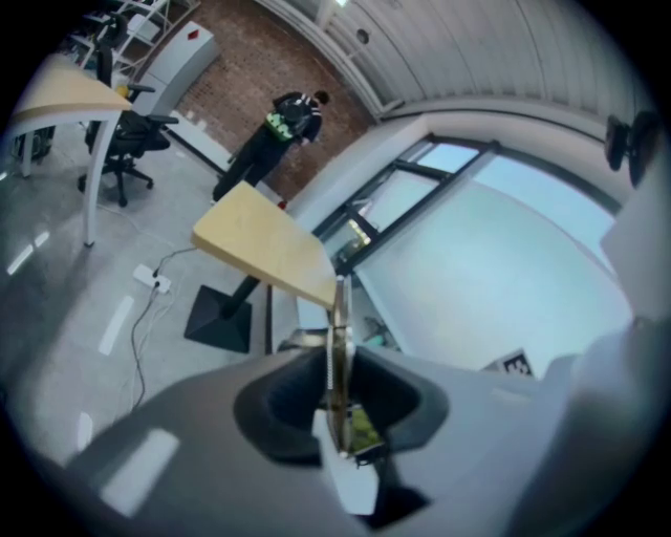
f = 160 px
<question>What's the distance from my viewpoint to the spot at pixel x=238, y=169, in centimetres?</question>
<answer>140.6 centimetres from the camera.</answer>
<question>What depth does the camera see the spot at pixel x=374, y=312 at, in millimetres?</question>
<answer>The camera is 1084 millimetres from the spot at pixel x=374, y=312.</answer>
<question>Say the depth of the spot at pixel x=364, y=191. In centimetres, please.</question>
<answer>Around 182.0 centimetres.</answer>
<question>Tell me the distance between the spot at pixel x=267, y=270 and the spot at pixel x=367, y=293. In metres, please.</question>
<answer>Around 0.902 metres, point to point.</answer>
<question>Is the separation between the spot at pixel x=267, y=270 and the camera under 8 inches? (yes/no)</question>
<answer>no</answer>
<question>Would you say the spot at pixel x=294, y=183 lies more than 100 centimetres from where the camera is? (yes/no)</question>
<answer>yes</answer>
